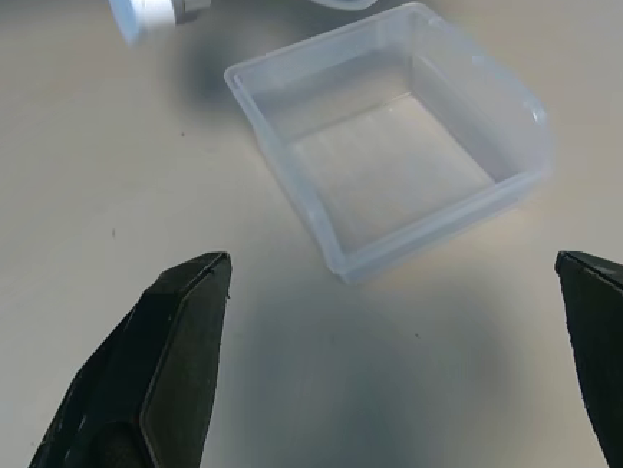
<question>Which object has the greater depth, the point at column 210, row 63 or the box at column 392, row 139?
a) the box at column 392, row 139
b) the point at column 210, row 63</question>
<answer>b</answer>
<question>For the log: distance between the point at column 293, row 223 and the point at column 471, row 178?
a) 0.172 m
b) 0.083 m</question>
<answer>b</answer>
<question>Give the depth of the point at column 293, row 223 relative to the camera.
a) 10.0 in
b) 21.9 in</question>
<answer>a</answer>
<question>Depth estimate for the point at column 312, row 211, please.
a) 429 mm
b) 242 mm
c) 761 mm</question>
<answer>b</answer>
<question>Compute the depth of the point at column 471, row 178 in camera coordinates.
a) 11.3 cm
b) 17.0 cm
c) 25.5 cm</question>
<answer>c</answer>
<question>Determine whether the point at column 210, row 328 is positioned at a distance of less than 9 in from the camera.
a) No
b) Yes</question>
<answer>b</answer>
